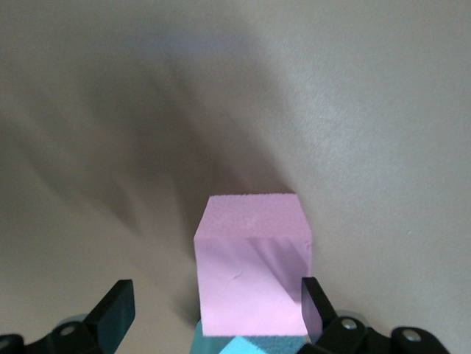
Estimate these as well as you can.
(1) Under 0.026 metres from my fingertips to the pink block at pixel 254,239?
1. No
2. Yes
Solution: 1
